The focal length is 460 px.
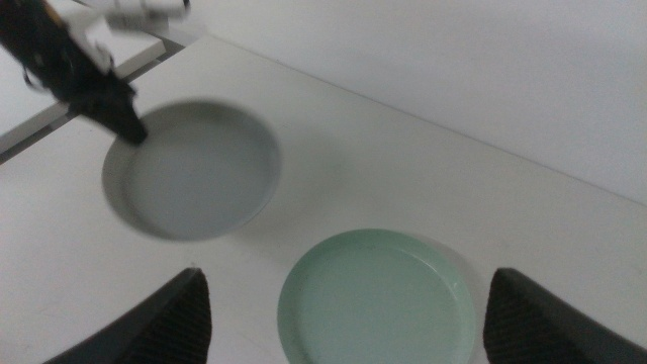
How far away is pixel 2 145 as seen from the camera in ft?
2.192

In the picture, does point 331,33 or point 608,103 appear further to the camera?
point 331,33

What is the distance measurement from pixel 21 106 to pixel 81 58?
0.396 meters

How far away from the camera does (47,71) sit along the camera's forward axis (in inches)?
15.82

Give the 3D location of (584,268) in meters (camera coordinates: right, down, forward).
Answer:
(0.271, 0.091, 0.477)

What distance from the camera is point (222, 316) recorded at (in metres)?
0.464

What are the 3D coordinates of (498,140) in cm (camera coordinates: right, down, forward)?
(22.5, -5.2, 58.9)

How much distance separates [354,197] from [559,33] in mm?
276

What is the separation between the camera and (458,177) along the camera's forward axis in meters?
0.569

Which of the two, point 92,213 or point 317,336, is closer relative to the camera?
point 317,336

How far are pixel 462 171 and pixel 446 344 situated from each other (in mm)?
228

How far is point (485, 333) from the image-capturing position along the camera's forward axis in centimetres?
12.0

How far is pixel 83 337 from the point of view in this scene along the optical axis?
1.504ft

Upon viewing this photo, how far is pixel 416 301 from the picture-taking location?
1.510 feet

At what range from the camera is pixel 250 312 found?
46.5 cm

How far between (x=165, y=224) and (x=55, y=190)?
0.230 meters

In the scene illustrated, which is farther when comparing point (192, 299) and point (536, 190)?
point (536, 190)

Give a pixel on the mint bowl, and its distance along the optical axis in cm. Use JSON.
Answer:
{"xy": [376, 297], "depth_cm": 46.5}
